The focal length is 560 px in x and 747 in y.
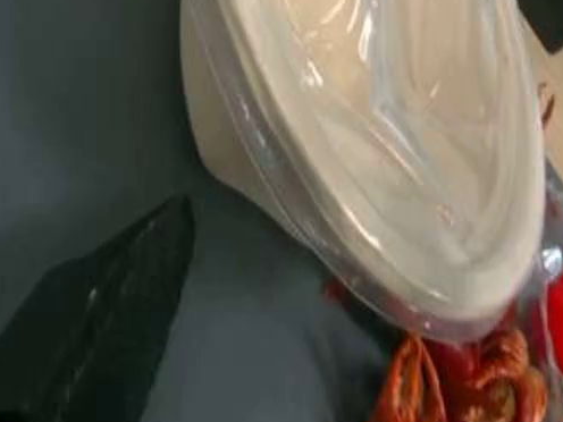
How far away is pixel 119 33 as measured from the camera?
165mm

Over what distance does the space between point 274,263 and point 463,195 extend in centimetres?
6.0

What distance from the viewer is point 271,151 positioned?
0.100 metres

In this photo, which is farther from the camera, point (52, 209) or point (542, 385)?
point (542, 385)

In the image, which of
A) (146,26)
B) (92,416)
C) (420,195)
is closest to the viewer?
(92,416)

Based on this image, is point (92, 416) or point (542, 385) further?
point (542, 385)

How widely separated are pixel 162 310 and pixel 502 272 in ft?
0.255

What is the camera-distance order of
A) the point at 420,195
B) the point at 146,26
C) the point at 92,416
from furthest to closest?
the point at 146,26, the point at 420,195, the point at 92,416

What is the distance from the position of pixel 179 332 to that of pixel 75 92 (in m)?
0.054

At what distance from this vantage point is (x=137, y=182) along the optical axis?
15.3cm

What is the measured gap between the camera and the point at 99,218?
0.143 metres

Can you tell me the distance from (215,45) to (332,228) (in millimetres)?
33

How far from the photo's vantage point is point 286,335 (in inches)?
6.57

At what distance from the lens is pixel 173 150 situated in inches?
6.45

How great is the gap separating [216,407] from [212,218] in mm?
40

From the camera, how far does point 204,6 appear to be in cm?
10.1

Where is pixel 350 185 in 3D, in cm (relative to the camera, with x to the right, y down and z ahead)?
(1.3, -0.4, 10.4)

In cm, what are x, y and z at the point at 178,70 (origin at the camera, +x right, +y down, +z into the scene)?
(-3.1, -3.3, 17.5)

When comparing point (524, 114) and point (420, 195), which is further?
point (524, 114)

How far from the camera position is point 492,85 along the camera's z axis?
0.180m

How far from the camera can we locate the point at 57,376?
80mm

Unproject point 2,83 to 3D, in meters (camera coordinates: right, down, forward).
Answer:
(-0.065, -0.023, 0.139)
